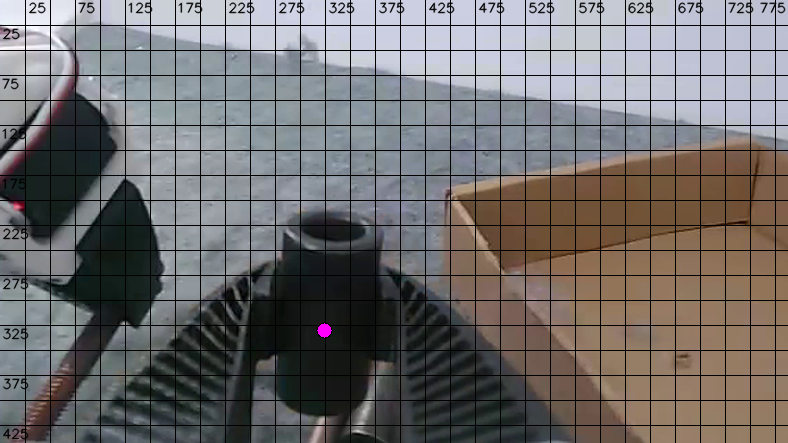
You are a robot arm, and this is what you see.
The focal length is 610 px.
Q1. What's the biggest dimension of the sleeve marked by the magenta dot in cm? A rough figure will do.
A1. 4

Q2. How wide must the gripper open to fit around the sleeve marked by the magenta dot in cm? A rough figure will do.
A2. 2

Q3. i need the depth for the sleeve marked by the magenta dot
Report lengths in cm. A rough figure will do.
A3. 11

